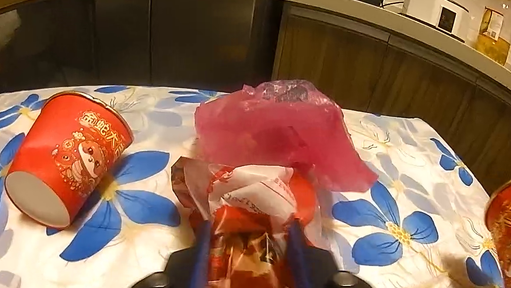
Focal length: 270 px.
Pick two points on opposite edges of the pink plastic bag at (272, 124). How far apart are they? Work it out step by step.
True size ≈ 9.7 cm
Opposite edges: (197, 107), (353, 144)
Size in the image = √((353 - 197)² + (144 - 107)²) = 160 px
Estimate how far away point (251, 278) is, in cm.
10.0
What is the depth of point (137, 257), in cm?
13.7
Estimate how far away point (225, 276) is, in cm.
10.2
